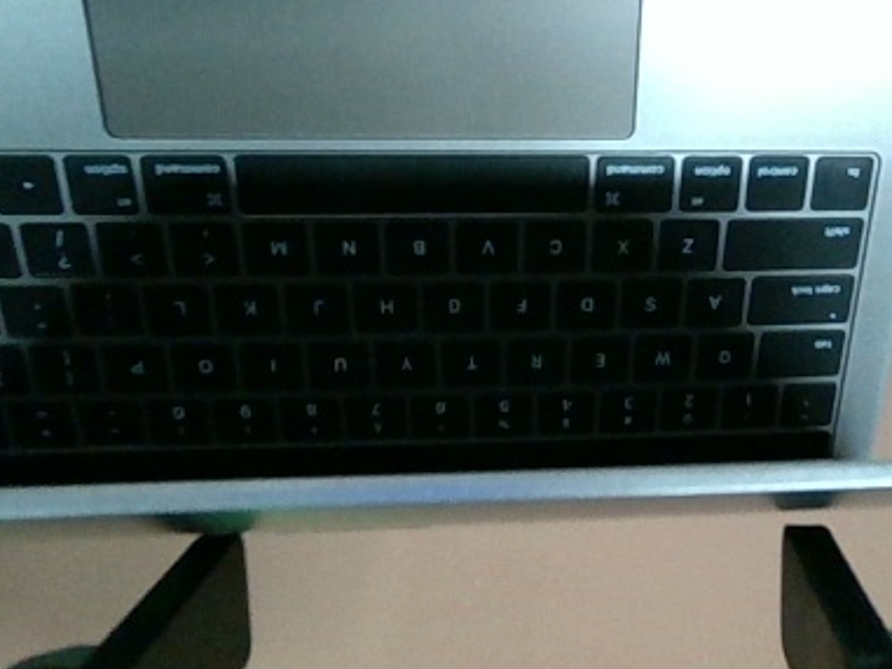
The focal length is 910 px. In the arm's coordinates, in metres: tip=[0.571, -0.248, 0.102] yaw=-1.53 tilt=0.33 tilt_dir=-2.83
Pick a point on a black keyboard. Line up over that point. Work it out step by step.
Black keyboard: at (361, 300)
Spot straight below the gripper: (516, 489)
Offset right in the picture ≈ -0.040 m
Offset up in the picture ≈ 0.000 m
Picture right, in the arm's axes = (cos(yaw), sin(yaw)) = (cos(-1.53), sin(-1.53)) = (0.041, -0.999)
Picture up, in the arm's axes = (-sin(yaw), cos(yaw)) = (0.999, 0.041)
Move = offset right * picture right + offset up * picture up = -0.040 * (0.041, -0.999) + 0.000 * (0.999, 0.041) = (-0.002, 0.040) m
New position = tip + move = (0.571, -0.248) + (-0.002, 0.040) = (0.569, -0.208) m
Distance to move = sqrt((-0.002)^2 + 0.040^2) = 0.040 m
Lined up already (within 0.02 m)? 0.040 >= 0.02, so no
